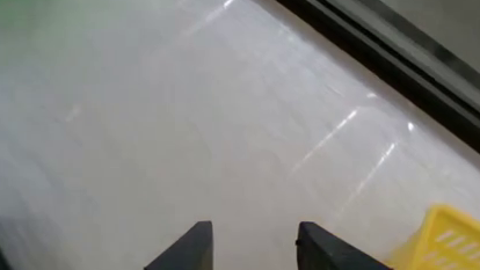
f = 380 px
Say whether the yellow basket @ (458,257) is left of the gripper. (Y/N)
N
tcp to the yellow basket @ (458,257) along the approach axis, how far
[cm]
10 centimetres
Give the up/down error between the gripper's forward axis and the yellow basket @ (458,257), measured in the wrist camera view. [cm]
7 centimetres down
